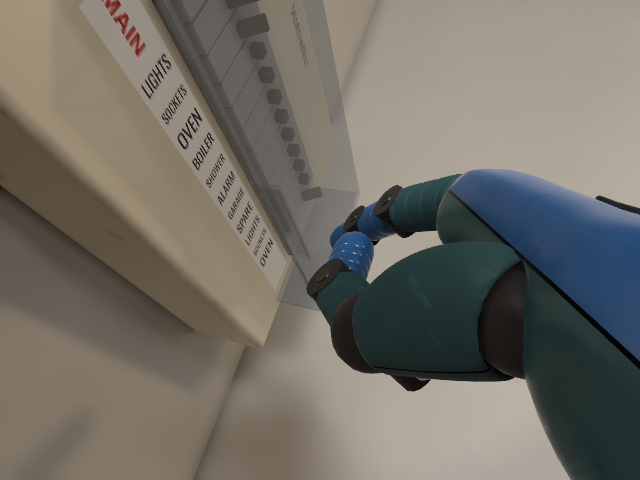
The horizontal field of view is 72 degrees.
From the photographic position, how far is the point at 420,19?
771 millimetres

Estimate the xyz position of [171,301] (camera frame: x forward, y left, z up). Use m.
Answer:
(0.330, 0.112, -0.047)

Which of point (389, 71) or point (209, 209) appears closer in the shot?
point (209, 209)

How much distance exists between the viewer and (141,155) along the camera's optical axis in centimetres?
21.0

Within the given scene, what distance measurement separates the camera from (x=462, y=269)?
8.6 cm

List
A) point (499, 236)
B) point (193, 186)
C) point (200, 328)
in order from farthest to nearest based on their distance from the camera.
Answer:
point (200, 328) → point (193, 186) → point (499, 236)

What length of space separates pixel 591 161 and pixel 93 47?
0.59m

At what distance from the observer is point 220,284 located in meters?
0.30

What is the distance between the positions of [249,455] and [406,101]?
536 mm

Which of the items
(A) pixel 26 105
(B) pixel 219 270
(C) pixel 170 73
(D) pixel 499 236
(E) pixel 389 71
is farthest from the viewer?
(E) pixel 389 71

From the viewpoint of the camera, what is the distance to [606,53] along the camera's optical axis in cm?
65.0

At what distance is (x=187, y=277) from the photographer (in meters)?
0.27

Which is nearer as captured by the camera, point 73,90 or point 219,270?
point 73,90

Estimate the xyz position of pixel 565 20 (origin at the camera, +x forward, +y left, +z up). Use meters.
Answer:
(0.701, -0.394, 0.352)

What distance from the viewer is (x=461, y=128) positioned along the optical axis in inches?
24.87

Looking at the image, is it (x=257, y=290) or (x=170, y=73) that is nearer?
(x=170, y=73)

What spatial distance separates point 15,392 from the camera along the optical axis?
25.1 centimetres

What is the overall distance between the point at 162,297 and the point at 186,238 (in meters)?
0.09

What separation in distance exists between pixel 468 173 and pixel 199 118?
0.560 feet

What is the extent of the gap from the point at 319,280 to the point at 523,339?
8.4cm

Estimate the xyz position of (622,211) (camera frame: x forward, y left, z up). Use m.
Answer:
(0.081, -0.056, 0.005)

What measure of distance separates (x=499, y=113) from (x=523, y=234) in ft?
2.02

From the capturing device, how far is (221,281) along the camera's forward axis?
302 mm
